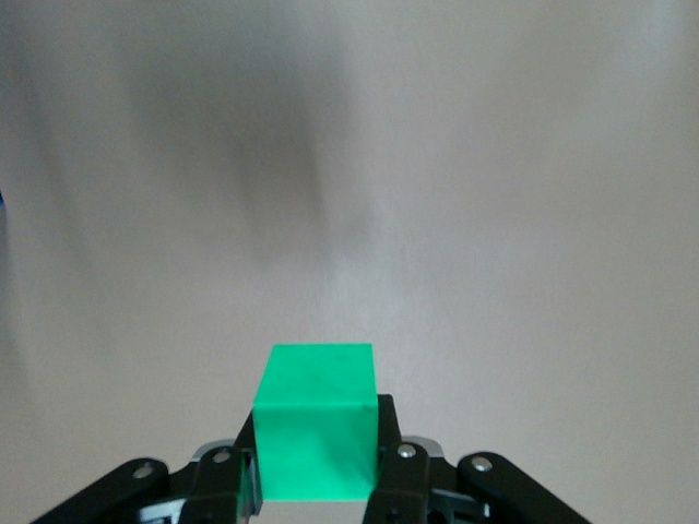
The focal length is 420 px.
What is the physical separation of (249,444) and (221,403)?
0.219 metres

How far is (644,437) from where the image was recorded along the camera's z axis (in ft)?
1.150

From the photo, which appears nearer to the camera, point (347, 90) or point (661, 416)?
point (347, 90)

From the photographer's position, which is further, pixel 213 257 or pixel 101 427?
pixel 101 427

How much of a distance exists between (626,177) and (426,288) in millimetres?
168

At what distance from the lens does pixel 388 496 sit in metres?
0.091

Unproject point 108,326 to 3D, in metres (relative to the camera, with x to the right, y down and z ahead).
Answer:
(-0.179, 0.047, 0.309)

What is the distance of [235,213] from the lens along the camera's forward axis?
0.299 metres

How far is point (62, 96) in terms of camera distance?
0.911ft

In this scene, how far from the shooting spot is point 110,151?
286mm

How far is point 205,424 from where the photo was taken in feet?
1.076

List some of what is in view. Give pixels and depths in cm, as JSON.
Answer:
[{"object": "green cube", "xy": [317, 420], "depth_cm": 11.9}]

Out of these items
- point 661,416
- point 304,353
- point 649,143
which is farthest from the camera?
point 661,416

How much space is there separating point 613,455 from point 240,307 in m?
0.331

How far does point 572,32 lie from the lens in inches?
11.32

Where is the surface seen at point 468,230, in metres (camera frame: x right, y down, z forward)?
(0.085, -0.024, 0.310)

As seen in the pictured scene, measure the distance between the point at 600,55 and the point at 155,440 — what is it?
0.434 m

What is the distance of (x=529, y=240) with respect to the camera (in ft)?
1.029
